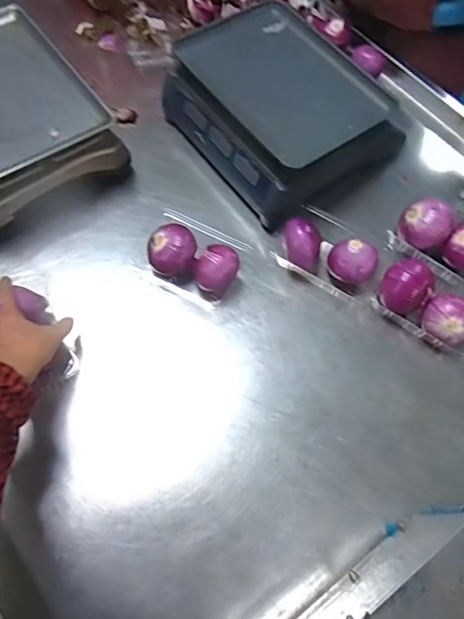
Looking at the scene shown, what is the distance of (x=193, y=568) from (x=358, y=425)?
289 mm

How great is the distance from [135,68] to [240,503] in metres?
0.848

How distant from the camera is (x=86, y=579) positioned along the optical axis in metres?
0.565

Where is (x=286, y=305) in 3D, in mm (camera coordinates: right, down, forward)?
(87, -6, 738)

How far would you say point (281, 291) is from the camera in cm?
75.1

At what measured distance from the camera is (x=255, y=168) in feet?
2.475

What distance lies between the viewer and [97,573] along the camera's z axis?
569 mm

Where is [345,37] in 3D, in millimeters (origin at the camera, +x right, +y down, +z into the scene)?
(232, -556, 966)

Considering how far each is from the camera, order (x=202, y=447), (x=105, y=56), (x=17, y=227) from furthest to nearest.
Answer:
(x=105, y=56) > (x=17, y=227) > (x=202, y=447)

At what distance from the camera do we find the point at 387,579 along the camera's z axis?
47.1cm

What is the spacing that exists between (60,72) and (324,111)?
43.2 centimetres

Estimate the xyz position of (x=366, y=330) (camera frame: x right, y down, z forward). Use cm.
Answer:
(20.8, 3.3, 72.1)

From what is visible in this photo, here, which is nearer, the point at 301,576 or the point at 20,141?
the point at 301,576

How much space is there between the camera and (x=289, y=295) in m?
0.748

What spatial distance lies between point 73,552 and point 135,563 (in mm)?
79

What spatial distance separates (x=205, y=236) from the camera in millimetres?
736

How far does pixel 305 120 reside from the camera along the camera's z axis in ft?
2.383

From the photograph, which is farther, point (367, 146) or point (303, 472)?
point (367, 146)

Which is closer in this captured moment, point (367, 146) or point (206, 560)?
point (206, 560)

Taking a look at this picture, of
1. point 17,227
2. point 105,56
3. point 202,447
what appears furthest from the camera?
point 105,56

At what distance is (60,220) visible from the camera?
0.779m

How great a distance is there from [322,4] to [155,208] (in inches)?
25.69

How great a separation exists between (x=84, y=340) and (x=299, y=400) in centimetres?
33.7
